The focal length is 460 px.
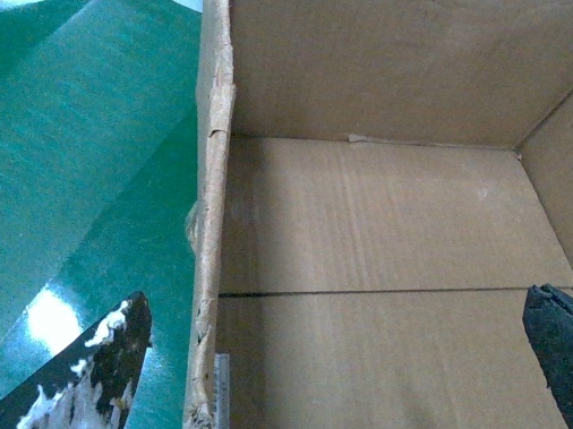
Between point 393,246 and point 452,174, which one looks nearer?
point 393,246

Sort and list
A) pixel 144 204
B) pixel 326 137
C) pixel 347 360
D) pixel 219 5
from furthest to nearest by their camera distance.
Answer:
pixel 326 137, pixel 144 204, pixel 347 360, pixel 219 5

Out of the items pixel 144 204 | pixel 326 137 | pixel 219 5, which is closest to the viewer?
pixel 219 5

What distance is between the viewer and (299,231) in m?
0.35

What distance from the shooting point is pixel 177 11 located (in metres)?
0.47

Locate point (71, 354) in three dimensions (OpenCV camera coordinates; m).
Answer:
(-0.035, 0.023, 0.077)

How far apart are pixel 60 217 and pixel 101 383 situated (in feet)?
0.97

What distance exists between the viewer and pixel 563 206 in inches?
15.19

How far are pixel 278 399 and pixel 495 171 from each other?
11.49 inches

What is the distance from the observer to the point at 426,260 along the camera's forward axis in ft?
1.18

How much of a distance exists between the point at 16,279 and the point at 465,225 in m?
0.34

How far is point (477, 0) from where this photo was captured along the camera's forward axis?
0.962 feet

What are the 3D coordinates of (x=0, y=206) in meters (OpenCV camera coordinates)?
(-0.207, -0.006, 0.337)

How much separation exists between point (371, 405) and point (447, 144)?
0.25 metres

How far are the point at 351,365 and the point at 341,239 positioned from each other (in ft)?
0.32

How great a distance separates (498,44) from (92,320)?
347 mm

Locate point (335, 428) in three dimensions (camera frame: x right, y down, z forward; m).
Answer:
(0.031, 0.134, 0.285)

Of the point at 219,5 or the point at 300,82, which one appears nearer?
the point at 219,5

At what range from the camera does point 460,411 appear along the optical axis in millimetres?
303

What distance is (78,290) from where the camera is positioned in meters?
0.31

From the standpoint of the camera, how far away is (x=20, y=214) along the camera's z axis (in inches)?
13.23

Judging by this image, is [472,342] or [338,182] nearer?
[472,342]

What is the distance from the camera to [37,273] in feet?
1.04
